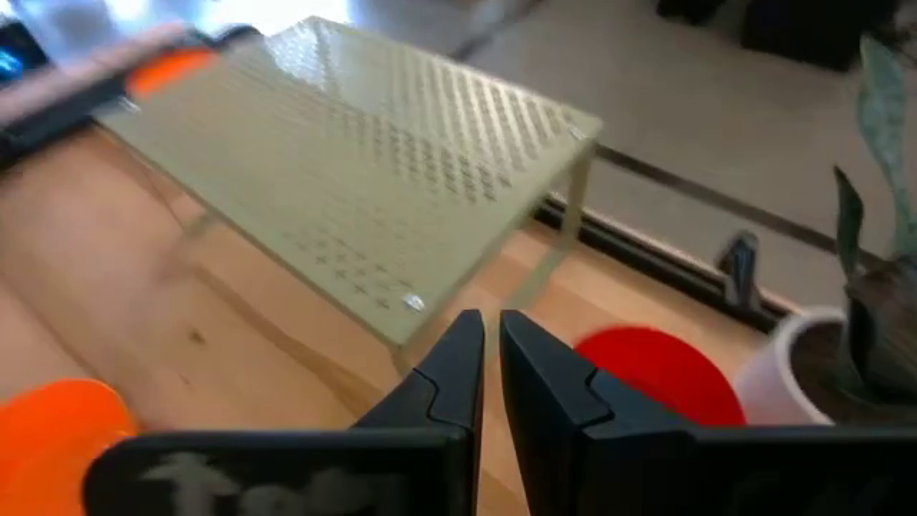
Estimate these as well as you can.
With respect to the fingers, the small white pot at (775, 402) is located on the right.
Seen from the hand camera, aiming at the red mini bowl at (645, 357) calls for a shift down.
Relative to the end effector, the red mini bowl at (645, 357) falls on the right.
